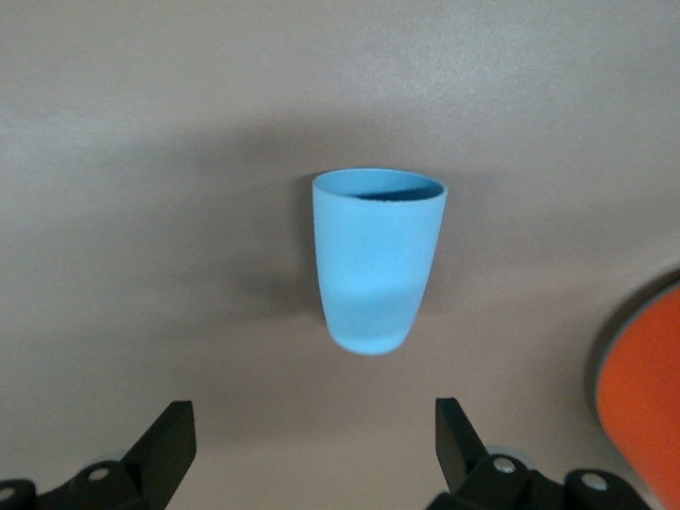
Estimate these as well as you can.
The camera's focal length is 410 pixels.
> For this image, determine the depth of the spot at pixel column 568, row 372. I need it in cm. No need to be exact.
31
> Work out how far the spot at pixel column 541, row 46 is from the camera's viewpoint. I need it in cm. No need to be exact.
24
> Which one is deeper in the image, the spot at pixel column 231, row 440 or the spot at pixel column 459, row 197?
spot at pixel column 231, row 440
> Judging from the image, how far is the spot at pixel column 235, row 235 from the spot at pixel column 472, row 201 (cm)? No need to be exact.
16
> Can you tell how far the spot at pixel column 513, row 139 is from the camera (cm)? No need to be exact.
25
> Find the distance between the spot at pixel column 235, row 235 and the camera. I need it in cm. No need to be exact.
28
